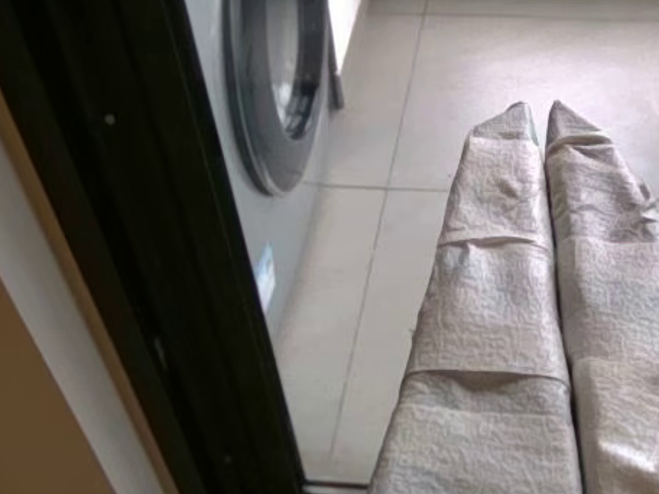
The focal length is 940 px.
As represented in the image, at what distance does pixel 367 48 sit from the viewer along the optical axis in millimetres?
2053

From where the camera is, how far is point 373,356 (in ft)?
5.004

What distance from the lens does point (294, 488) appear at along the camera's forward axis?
48.71 inches

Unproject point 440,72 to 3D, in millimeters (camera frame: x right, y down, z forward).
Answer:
(238, -359, 1965)

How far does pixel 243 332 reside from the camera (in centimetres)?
102.0

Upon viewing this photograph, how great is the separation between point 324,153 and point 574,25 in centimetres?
67.4

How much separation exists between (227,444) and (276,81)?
532 mm

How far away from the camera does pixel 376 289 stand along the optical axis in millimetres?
1615

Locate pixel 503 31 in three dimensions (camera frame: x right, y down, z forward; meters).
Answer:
(0.388, -0.468, 2.034)

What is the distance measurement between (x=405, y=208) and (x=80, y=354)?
905mm

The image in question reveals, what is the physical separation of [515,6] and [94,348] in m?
1.444

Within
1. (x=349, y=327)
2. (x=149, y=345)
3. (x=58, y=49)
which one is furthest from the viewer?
(x=349, y=327)

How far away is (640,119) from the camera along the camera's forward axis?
1802 mm

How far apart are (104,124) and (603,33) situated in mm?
1442

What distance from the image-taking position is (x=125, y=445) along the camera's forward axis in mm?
1034

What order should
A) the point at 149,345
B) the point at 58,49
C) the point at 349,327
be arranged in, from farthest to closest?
1. the point at 349,327
2. the point at 149,345
3. the point at 58,49

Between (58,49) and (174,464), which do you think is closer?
(58,49)

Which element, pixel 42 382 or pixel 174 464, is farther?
pixel 174 464

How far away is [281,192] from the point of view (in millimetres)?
1354

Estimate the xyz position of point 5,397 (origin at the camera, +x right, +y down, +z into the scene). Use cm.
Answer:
(-28.4, 13.6, 90.3)

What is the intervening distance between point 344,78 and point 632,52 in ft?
2.010

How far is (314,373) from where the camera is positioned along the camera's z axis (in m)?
1.519

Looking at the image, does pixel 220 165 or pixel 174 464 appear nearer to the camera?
pixel 220 165
